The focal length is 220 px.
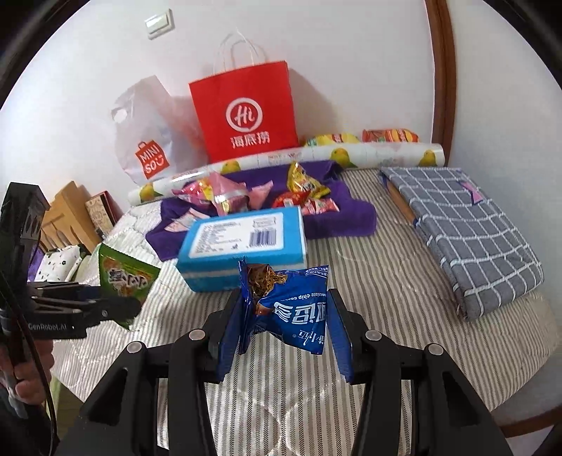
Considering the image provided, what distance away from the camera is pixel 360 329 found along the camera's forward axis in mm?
81

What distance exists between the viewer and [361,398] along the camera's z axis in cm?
15.1

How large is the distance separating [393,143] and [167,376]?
566mm

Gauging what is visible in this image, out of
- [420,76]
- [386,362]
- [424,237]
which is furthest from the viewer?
[420,76]

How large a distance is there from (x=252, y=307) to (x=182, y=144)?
0.508m

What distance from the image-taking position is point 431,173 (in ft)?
1.219

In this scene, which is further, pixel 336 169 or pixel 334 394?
pixel 336 169

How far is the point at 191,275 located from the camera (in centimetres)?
24.7

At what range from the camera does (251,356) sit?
0.199 m

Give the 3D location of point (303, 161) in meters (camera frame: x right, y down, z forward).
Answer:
(0.039, -0.170, 0.457)

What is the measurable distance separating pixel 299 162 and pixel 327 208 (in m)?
0.195

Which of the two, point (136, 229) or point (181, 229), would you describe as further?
point (136, 229)

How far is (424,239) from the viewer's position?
279 mm

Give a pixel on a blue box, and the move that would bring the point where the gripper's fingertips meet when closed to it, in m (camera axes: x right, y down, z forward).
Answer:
(242,245), offset (-0.050, -0.030, 0.112)

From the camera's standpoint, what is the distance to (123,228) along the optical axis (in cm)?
44.6

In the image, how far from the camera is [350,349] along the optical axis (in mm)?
70

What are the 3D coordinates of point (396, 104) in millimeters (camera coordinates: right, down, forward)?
(326, -400, 491)

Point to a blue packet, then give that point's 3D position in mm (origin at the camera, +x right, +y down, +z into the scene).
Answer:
(292, 308), at (3, 35, 106)

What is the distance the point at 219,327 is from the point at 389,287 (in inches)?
8.58
